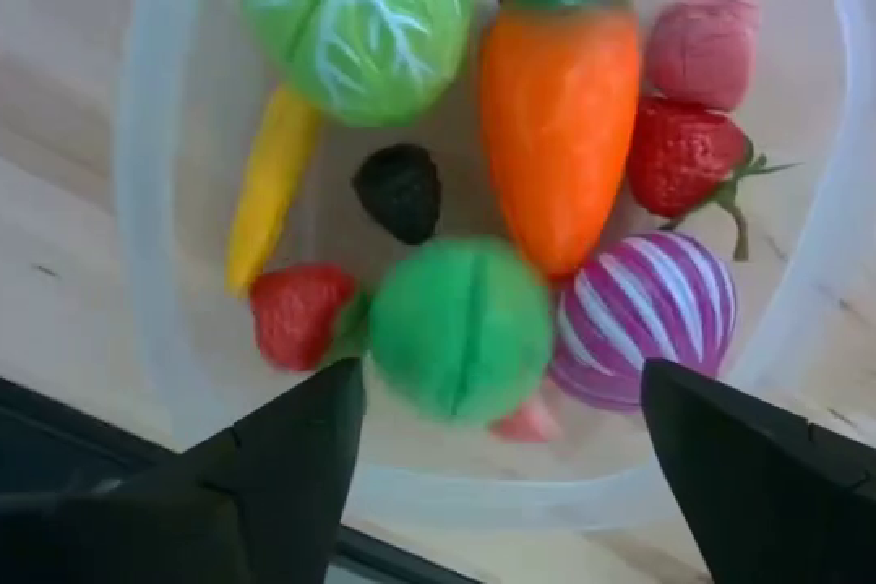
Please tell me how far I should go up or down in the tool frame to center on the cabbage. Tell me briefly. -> 0.066 meters up relative to the gripper axis.
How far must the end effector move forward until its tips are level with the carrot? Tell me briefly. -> About 0.037 meters.
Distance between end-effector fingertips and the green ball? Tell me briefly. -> Around 0.025 meters to the green ball.
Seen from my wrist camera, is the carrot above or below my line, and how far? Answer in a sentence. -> Jog 0.050 meters up.
